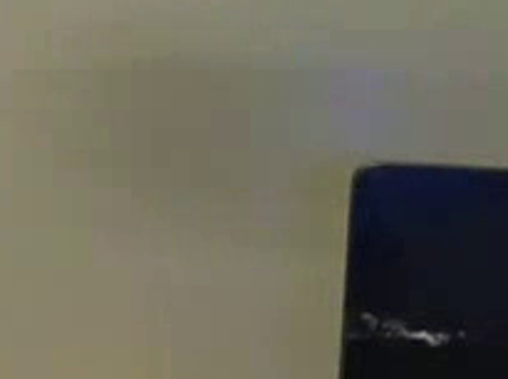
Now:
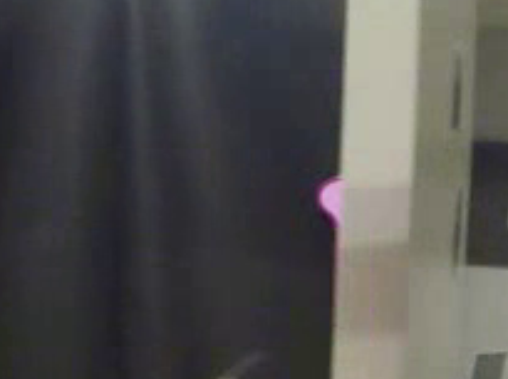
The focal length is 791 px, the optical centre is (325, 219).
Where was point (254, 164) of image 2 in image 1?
out of view
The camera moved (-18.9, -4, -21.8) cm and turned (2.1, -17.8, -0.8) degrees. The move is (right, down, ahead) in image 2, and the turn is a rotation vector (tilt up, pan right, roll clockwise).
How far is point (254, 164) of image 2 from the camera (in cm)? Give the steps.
In image 1: out of view, so can't triangulate
Depth by eye ≈ 95.8 cm
